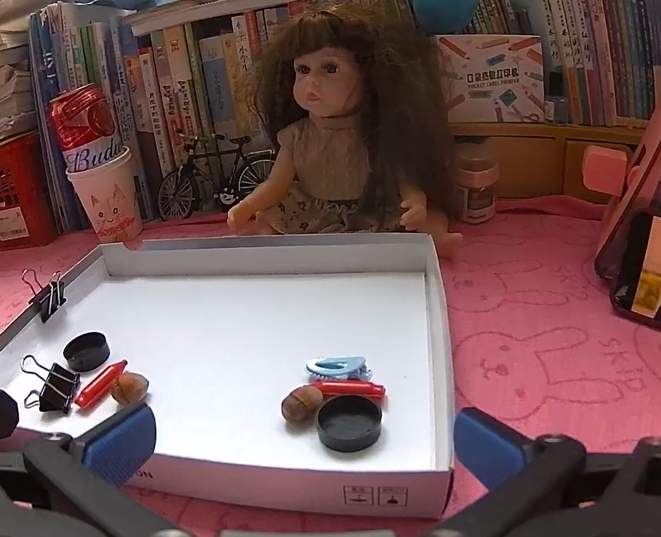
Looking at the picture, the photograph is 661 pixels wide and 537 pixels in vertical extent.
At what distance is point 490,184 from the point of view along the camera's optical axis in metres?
0.45

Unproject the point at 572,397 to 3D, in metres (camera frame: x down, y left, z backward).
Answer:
(0.072, -0.141, -0.241)

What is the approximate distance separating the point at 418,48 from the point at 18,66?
0.48 m

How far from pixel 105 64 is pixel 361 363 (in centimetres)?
47.6

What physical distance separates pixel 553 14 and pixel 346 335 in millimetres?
417

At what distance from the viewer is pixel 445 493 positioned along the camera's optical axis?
17.3 centimetres

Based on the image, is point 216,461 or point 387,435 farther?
point 387,435

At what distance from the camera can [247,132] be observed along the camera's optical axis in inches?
21.04

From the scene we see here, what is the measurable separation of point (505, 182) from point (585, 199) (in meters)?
0.10

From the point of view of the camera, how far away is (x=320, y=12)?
1.185 feet

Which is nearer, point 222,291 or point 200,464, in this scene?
point 200,464

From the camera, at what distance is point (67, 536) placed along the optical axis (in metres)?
0.05

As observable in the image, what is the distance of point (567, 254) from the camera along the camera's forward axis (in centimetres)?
39.2

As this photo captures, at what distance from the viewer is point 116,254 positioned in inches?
16.21

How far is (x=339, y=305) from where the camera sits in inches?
13.49

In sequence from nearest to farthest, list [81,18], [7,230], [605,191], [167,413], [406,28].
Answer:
1. [167,413]
2. [605,191]
3. [406,28]
4. [81,18]
5. [7,230]

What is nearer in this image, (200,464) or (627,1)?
(200,464)

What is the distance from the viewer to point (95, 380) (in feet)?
0.87

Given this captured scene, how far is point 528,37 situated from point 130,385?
49.1 centimetres

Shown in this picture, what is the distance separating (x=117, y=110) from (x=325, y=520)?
518mm

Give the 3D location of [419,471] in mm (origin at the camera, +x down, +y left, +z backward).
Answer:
(78, -35, -168)

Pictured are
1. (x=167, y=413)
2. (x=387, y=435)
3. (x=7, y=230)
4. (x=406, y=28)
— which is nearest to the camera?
(x=387, y=435)

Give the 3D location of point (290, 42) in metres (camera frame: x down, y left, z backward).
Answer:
(-0.200, 0.033, -0.382)
